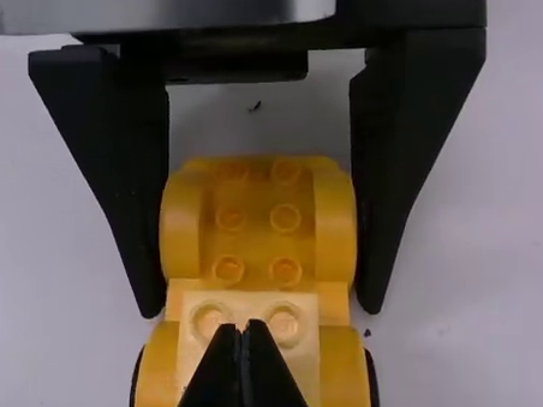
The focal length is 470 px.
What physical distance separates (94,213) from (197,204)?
6.5 cm

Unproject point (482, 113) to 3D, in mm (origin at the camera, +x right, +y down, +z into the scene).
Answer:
(78, -34, 179)

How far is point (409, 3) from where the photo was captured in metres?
0.100

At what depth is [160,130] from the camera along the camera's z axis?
0.144 m

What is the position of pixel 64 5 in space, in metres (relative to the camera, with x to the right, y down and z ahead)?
(-0.030, -0.029, 0.065)

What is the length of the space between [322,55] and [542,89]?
0.277ft

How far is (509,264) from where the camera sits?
15.3 cm

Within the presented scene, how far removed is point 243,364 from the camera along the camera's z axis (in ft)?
0.248

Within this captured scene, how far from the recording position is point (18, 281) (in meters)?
0.157

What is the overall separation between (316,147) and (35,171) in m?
0.109

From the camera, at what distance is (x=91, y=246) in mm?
162

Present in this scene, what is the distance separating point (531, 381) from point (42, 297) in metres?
0.151

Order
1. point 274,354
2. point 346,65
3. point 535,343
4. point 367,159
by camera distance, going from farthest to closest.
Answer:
point 346,65
point 535,343
point 367,159
point 274,354

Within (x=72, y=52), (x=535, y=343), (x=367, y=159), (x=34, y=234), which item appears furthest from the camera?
(x=34, y=234)

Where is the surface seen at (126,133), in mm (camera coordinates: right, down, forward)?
(-36, -17, 114)

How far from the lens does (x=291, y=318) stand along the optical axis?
113mm

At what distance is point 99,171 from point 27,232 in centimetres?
7.0

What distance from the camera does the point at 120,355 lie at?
14.6 centimetres

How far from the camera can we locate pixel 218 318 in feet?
0.369

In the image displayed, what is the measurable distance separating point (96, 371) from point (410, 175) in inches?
4.28

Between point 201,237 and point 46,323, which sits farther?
point 46,323

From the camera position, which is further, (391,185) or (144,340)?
(144,340)

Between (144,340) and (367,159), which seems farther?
(144,340)
